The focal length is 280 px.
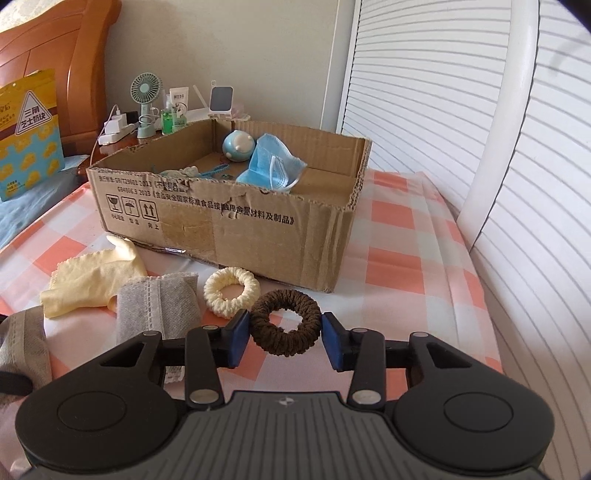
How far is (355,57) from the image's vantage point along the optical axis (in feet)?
2.429

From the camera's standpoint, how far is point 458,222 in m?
0.350

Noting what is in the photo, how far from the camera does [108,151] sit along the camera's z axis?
2.050 ft

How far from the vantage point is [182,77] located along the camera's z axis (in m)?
0.783

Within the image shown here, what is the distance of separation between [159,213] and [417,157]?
0.502 m

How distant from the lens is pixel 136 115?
0.755 m

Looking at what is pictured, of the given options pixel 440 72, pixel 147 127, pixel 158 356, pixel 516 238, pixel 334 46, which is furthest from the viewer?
pixel 334 46

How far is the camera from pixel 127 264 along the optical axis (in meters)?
0.197

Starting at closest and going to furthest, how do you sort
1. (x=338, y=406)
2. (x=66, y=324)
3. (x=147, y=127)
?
1. (x=338, y=406)
2. (x=66, y=324)
3. (x=147, y=127)

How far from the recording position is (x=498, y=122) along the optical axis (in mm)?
245

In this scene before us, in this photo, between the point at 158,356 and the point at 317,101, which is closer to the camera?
the point at 158,356

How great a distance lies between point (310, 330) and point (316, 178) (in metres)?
0.270

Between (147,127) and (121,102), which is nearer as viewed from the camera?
(147,127)

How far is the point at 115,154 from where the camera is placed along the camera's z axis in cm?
23.7

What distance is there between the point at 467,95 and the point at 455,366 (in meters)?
0.459

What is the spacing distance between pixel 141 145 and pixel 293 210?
0.737ft

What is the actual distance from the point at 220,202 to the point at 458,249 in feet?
0.874

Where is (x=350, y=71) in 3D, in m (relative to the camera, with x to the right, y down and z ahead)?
(0.213, -0.627, 0.788)

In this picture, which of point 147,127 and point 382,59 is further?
point 147,127

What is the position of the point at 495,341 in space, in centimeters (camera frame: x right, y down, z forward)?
(17.7, 7.7, 17.9)

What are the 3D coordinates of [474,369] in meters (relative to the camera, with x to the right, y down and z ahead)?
(0.056, 0.035, 0.064)

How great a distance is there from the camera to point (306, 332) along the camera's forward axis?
141 millimetres

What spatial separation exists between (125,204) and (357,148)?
0.996 feet
